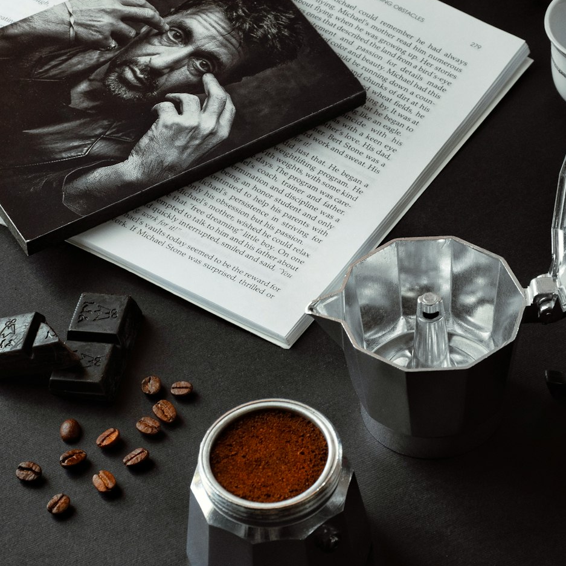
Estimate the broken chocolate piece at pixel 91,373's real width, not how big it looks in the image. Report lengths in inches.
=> 1.1 in
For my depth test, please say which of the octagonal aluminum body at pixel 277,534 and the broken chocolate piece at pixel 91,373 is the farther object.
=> the broken chocolate piece
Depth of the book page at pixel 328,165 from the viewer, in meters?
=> 0.656 m
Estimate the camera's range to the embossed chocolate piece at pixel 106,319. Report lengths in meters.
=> 0.584 m
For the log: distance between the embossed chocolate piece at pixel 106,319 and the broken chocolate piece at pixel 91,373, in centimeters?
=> 2.5 cm
